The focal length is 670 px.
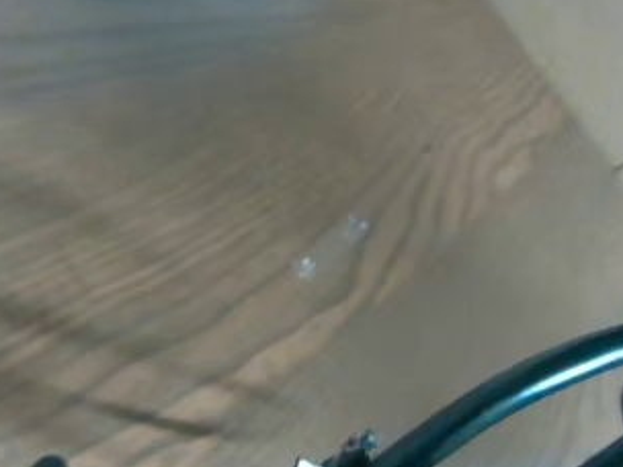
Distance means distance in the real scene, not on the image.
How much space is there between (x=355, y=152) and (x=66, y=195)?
23.8 cm

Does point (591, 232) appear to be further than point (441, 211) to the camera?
Yes

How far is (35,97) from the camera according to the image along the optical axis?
326 millimetres

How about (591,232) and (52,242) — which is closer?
(52,242)

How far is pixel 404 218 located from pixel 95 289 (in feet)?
0.848

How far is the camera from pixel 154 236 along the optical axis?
335 mm

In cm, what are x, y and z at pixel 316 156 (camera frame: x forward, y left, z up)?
(45.8, -0.2, 5.2)

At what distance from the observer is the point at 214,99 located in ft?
1.368

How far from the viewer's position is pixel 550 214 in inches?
25.64

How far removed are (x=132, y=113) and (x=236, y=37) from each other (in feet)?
0.425

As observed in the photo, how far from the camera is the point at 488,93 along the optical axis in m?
0.693

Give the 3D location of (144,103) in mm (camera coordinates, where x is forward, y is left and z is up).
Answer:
(375, 96, 75)

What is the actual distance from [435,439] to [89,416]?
8.51 inches

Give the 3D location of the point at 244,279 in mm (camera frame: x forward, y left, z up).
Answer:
(362, 37, -25)

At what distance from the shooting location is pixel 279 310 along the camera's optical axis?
1.211 ft

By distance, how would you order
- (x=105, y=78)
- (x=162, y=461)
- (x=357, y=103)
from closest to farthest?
(x=162, y=461) → (x=105, y=78) → (x=357, y=103)

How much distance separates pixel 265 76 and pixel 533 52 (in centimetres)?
46.6

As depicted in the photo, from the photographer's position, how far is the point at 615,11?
30.20 inches

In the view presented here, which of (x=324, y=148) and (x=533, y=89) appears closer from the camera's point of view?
(x=324, y=148)

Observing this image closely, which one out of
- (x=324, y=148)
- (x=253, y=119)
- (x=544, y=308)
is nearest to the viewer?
(x=253, y=119)

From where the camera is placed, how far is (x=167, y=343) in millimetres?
310

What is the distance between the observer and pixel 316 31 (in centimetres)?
53.6

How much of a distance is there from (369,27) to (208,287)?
1.132ft
